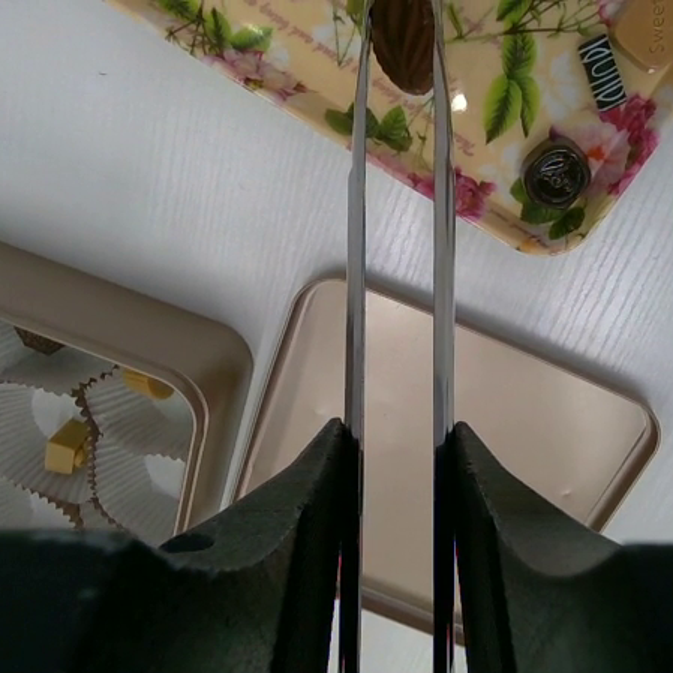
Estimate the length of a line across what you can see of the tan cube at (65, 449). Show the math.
Real size: about 2.8 cm
Opposite edges: (63, 472), (69, 420)
Size in the image = sqrt((69 - 63)^2 + (472 - 420)^2) = 52 px
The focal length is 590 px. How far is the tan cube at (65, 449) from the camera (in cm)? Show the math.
Depth = focal length * real size / size in the image = 590 * 2.8 / 52 = 31.8 cm
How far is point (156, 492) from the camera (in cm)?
33.1
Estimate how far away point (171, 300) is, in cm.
29.0
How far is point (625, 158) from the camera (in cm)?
22.8
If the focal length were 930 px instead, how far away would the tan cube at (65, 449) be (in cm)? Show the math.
Depth = focal length * real size / size in the image = 930 * 2.8 / 52 = 50.1 cm
